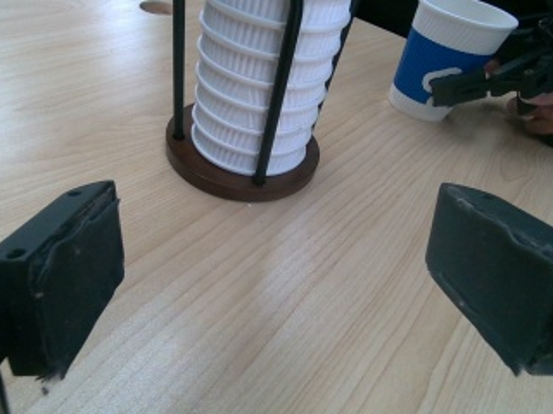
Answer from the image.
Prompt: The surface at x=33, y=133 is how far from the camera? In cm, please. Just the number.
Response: 23.7

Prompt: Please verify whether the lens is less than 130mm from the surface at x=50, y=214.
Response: yes

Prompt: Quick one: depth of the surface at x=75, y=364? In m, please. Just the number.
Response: 0.146

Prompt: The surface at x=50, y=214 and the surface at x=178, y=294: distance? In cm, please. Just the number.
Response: 11.0

